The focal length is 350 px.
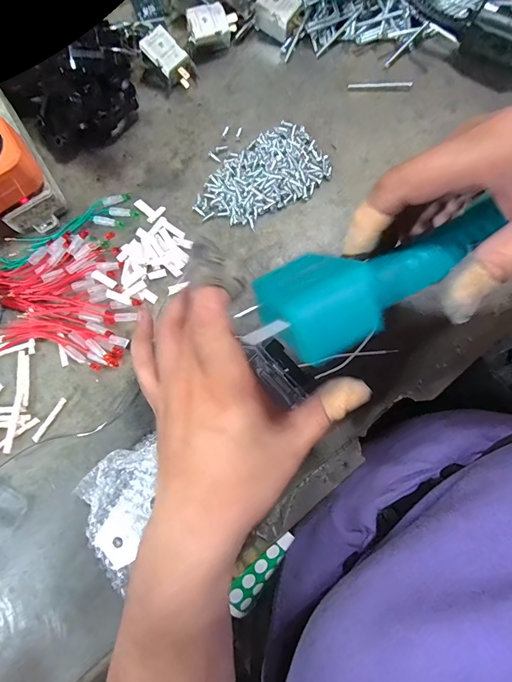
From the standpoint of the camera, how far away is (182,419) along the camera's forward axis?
7.60 inches

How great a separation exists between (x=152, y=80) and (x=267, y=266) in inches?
9.40

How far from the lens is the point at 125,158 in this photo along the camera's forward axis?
1.137 feet

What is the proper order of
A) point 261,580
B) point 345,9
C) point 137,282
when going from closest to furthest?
1. point 261,580
2. point 137,282
3. point 345,9

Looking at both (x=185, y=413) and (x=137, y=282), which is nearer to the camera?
(x=185, y=413)

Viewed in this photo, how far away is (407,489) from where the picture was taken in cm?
29.0

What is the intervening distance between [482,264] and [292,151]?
0.23 metres

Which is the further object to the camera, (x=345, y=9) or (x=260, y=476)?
(x=345, y=9)

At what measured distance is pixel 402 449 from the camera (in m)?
0.31

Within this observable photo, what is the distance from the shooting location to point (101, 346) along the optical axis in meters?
0.29

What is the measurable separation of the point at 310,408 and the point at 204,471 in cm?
6.6

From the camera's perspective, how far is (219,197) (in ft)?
1.07

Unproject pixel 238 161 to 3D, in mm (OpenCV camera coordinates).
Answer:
(-16, -168, 332)

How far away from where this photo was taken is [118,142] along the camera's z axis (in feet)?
1.15

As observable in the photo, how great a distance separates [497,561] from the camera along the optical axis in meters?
0.17

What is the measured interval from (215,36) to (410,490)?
0.46m

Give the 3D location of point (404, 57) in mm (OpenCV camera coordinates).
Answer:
(151, -290, 362)

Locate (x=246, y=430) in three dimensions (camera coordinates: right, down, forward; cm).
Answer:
(-0.5, 4.6, 18.4)

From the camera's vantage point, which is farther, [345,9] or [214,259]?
[345,9]

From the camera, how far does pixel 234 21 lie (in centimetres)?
35.7

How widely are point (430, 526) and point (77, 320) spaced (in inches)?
11.72

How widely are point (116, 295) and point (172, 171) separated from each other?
5.32 inches

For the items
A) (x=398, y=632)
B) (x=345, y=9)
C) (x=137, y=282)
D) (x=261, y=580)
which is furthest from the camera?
(x=345, y=9)
